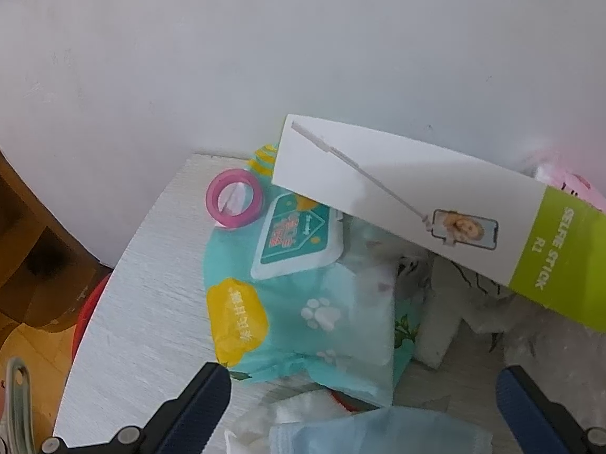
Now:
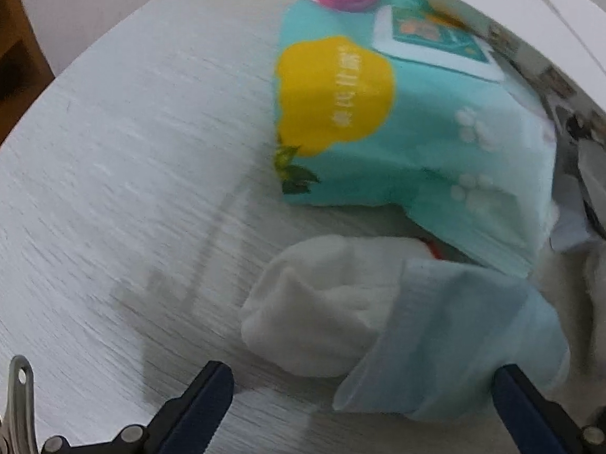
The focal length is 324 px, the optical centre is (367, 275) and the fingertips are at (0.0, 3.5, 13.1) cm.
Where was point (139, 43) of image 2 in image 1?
[135, 286]
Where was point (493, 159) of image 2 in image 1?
[333, 335]
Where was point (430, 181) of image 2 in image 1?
[307, 358]
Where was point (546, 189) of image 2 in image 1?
[386, 336]
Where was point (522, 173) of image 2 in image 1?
[357, 336]
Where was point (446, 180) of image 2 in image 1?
[313, 356]
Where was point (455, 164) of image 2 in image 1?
[311, 347]
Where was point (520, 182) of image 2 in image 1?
[357, 343]
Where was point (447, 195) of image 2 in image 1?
[322, 362]
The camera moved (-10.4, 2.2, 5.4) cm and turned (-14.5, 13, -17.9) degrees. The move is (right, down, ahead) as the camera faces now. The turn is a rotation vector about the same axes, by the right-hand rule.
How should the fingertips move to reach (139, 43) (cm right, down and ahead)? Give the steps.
Match in image 1: (135, 286)
Lens distortion: too large to triangulate
Depth ≈ 11.3 cm
Right of the camera ≈ -13.0 cm
Down from the camera ≈ -13.3 cm
From the fingertips = (right, down, depth) - fingertips = (-13.0, -13.3, 11.3) - (0.0, 3.5, 13.1) = (-13.0, -16.8, -1.8) cm
If I closed now, would that point be between the fingertips? no
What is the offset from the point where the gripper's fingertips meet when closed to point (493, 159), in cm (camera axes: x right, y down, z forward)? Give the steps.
Match in image 1: (333, 335)
Lens distortion: large, but it has little effect on this depth
Corrected for the turn = (333, 335) rotated by (14.5, -13, 17.9) degrees = (252, 228)
Disparity in x = 252 - 493 = -241 px
Pixels from centre = 252 - 367 = -115 px
Depth = (focal length * move right - pixels from centre * move ahead) / disparity = (324 * (-10.4) - (-115) * 5.4) / (-241) = (-3369.6 - (-621)) / (-241) = -2748.6 / (-241) = 11.4 cm
Right of the camera ≈ 4.9 cm
Down from the camera ≈ -4.5 cm
From the fingertips = (right, down, depth) - fingertips = (4.9, -4.5, 11.4) - (0.0, 3.5, 13.1) = (4.9, -8.0, -1.7) cm
If I closed now, would that point be between the fingertips? no
